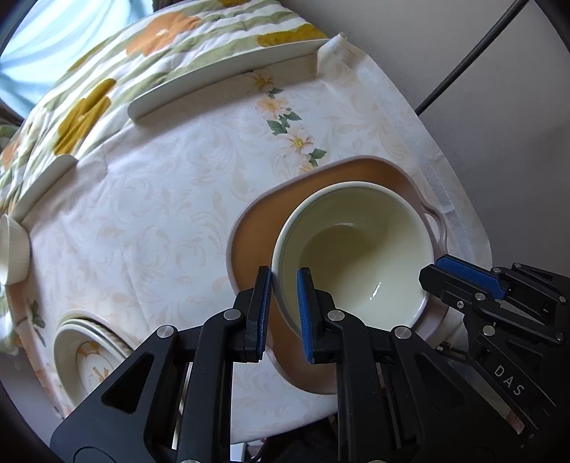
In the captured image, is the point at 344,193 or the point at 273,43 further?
the point at 273,43

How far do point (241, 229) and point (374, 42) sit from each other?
0.746 metres

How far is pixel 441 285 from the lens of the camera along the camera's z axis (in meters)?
0.103

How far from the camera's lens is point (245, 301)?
0.289ft

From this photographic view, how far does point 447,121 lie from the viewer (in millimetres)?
444

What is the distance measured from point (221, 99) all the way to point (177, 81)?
2.26 inches

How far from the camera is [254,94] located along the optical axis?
22.1 centimetres

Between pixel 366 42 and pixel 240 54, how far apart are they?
60.5 centimetres

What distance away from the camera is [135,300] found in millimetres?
167

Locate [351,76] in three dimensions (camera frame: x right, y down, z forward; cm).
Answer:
(7.5, -16.1, 20.3)

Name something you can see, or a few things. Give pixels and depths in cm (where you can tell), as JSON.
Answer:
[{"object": "pink handled dish", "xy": [257, 228], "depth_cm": 12.7}, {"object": "large cream bowl", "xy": [356, 256], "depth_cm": 14.7}, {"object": "small ribbed white cup", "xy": [14, 245]}]

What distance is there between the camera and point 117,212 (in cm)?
18.4

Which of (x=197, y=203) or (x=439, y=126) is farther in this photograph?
(x=439, y=126)

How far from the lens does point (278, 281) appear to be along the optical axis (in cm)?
10.8

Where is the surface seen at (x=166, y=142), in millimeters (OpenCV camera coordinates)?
(-129, -83, 203)

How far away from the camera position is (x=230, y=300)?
0.579ft

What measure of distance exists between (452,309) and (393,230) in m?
0.160

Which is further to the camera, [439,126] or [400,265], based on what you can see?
[439,126]
